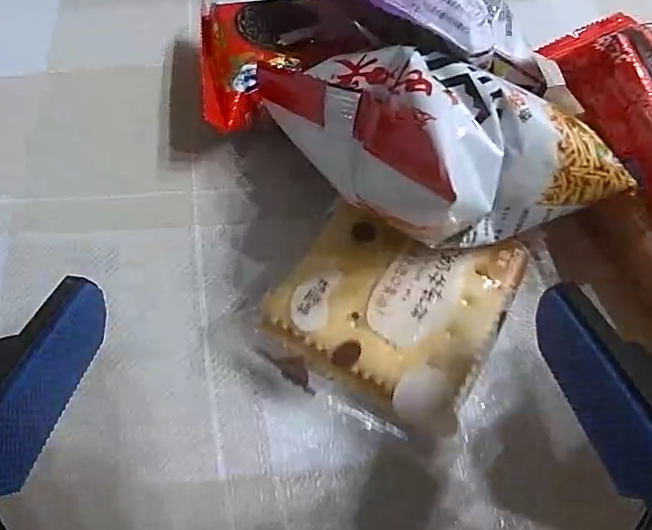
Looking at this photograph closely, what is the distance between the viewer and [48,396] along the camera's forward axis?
8.2cm

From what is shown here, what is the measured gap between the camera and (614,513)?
139mm

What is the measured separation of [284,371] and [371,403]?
27 millimetres

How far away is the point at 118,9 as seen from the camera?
0.672 ft

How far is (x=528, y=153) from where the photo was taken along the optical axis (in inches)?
5.10

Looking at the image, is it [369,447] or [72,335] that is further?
[369,447]

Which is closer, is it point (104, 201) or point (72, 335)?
point (72, 335)

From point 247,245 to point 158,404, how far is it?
58 millimetres

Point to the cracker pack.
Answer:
(394, 304)

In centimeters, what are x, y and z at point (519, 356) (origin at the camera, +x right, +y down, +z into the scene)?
(6.2, 3.2, 16.1)

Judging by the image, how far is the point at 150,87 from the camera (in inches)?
7.41

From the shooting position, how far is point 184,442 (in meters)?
0.136

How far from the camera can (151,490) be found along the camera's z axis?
128mm

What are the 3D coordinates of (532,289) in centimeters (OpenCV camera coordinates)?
(7.2, 1.1, 17.3)

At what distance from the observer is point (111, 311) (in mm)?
148

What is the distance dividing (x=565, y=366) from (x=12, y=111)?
0.664 feet

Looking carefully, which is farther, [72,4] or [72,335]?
[72,4]

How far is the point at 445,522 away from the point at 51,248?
14.6 centimetres
